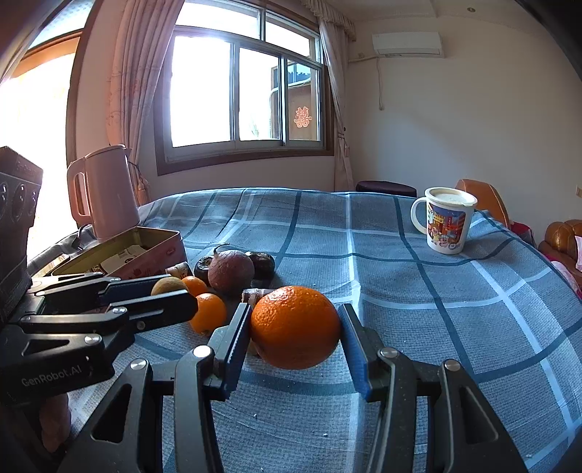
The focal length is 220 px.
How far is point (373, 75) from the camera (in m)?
1.818
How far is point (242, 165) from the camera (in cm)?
148.7
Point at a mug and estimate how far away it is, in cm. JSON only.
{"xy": [449, 207], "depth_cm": 27.6}
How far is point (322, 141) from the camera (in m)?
2.153
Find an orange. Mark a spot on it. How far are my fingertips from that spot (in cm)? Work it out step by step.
Where the fingertips would meet: at (295, 312), depth ≈ 12.9 cm
Orange: at (295, 327), depth ≈ 9.4 cm
Forward = object depth - fingertip depth = 9.4 - 12.9 = -3.5 cm
Right of the fingertips ≈ 0.0 cm
Down from the fingertips ≈ -0.3 cm
Total distance = √(forward² + right² + down²) = √((-3.5)² + 0.0² + (-0.3)²) = 3.5 cm
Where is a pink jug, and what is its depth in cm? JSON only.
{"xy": [110, 193], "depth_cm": 38.2}
